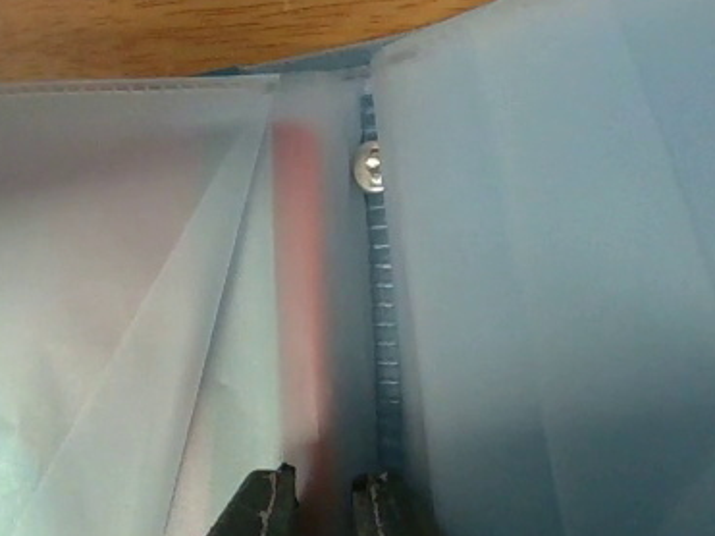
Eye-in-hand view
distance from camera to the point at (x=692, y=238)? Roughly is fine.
~8 centimeters
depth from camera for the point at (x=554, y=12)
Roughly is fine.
~9 centimeters
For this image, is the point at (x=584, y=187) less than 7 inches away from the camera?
yes
